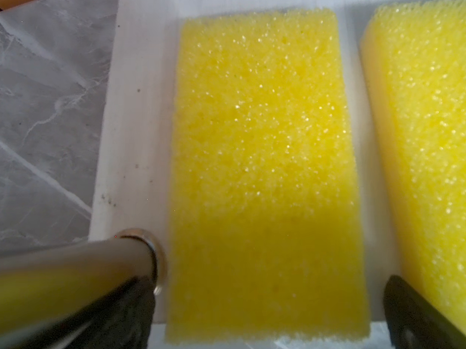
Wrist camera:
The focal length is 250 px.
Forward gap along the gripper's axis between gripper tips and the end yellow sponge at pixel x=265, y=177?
Something like 0.6 inches.
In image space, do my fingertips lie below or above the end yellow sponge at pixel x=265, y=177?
The fingertips appear below the end yellow sponge at pixel x=265, y=177 in the camera image.
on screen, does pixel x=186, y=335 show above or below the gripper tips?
In the image, pixel x=186, y=335 is below the gripper tips.
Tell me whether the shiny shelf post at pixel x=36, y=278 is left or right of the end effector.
Hmm, left.
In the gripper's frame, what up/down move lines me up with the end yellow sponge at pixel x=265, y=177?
It's 1.5 inches up.
